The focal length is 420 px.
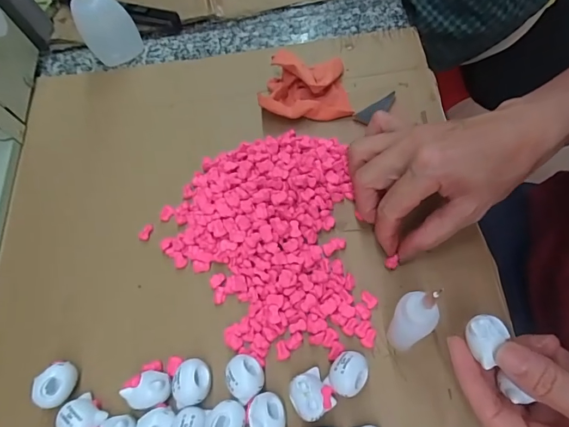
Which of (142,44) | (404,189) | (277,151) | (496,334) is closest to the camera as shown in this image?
(496,334)

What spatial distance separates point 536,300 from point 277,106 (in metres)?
0.29

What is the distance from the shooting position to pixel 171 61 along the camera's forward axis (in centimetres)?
40.8

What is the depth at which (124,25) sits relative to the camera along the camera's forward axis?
1.298ft

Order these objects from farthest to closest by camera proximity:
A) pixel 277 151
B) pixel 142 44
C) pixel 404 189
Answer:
pixel 142 44, pixel 277 151, pixel 404 189

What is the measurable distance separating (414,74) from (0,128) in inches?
13.32

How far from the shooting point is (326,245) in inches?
11.76

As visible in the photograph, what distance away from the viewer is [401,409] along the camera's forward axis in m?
0.26

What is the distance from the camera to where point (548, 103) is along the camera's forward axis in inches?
9.98

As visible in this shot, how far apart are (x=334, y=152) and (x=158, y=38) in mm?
229

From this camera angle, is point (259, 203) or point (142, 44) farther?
point (142, 44)

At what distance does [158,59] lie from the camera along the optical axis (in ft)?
1.37

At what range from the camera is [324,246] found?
299mm

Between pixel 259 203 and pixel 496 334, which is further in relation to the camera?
pixel 259 203

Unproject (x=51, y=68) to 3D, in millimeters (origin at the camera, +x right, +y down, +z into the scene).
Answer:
(-217, -138, 427)

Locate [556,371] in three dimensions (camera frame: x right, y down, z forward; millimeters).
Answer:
(135, 78, 196)

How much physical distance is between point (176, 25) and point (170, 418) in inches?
13.78

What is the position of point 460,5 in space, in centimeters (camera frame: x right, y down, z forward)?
(23.0, -27.2, 51.7)

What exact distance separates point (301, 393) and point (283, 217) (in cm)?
11.5

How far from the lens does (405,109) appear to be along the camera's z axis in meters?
0.34

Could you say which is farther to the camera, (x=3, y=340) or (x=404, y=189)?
(x=3, y=340)

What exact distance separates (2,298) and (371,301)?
0.26 meters

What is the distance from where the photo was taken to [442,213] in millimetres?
261
